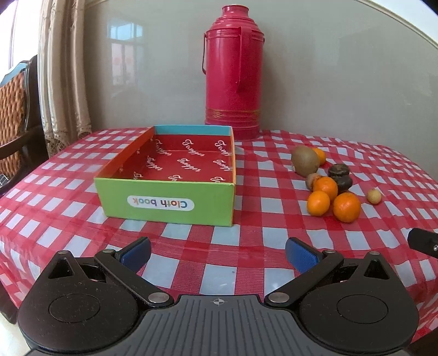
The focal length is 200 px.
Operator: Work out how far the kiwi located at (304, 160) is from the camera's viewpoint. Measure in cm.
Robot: 32.7 cm.
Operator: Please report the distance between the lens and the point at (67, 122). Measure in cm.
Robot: 55.4 cm.
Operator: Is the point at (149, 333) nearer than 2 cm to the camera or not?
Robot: Nope.
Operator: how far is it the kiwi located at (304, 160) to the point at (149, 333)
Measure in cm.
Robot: 34.0 cm.
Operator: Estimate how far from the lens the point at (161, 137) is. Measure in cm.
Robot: 42.0 cm.
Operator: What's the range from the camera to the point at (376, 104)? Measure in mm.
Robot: 508 mm.
